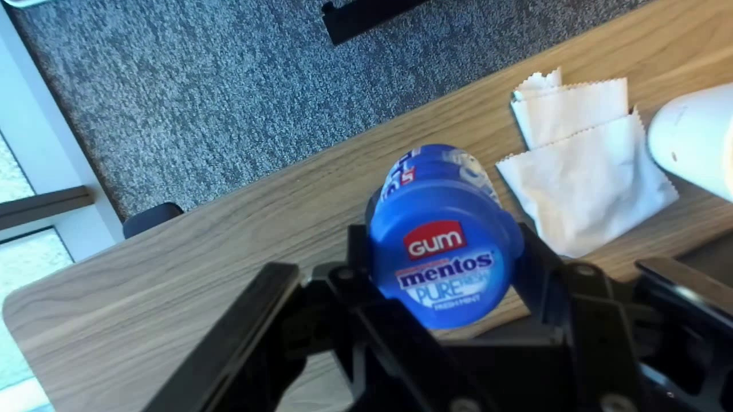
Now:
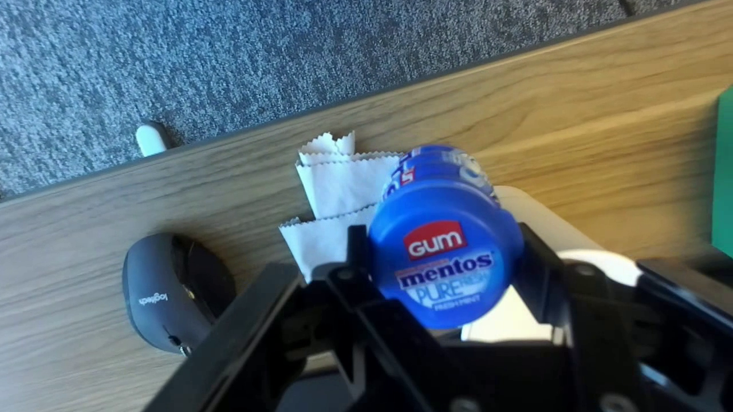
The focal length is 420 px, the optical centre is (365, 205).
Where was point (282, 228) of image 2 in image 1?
[500, 161]
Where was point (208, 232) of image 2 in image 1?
hidden
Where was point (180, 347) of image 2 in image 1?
hidden
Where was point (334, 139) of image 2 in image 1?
[544, 76]
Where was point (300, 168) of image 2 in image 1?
[516, 104]
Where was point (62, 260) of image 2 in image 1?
[314, 216]
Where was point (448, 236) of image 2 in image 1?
moved
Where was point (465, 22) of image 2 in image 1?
hidden
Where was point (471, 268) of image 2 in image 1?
moved
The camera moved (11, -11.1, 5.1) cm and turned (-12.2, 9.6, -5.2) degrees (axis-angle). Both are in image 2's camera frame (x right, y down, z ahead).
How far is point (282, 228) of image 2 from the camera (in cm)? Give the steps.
In image 1: (500, 161)
Lens distortion: small
With the camera's turn undone = (500, 161) rotated by (12.2, -9.6, 5.2) degrees = (437, 80)
Shift in x = 437 - 282 = 155 px
Pixels from centre = 437 - 365 = 72 px
Depth = (focal length * move right - pixels from centre * move ahead) / shift = (420 * 11 - 72 * 5.1) / 155 = (4620 - 367.2) / 155 = 4252.8 / 155 = 27.4 cm
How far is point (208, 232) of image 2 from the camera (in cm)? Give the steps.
In image 1: hidden, so can't triangulate
Depth by eye: about 28.1 cm
